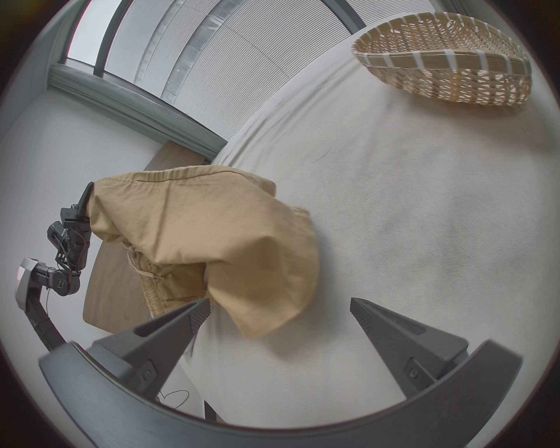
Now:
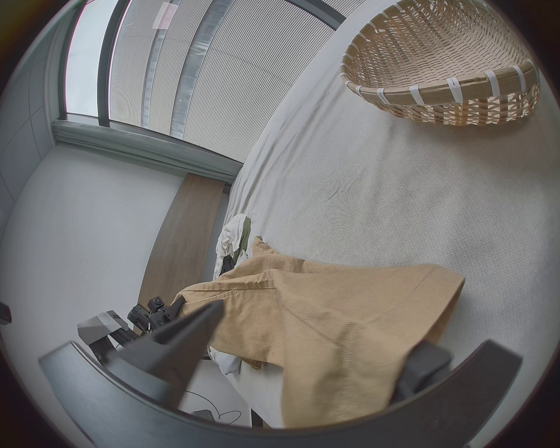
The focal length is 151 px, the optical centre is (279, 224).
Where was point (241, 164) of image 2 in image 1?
[226, 141]
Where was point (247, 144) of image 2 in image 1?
[237, 124]
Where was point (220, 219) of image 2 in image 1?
hidden
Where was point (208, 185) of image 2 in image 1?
[187, 157]
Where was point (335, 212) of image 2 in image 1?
[323, 172]
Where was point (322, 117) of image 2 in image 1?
[322, 96]
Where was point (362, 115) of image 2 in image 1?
[362, 95]
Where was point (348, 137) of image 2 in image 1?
[345, 111]
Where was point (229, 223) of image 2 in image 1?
hidden
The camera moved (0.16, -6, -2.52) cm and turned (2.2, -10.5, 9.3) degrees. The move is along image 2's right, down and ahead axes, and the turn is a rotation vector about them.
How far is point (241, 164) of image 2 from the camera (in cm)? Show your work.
Same point in image 1: (226, 141)
Lens distortion: too large to triangulate
Depth by eye ≈ 133.2 cm
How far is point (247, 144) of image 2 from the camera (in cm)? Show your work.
Same point in image 1: (237, 124)
Lens distortion: too large to triangulate
Depth by eye ≈ 124.0 cm
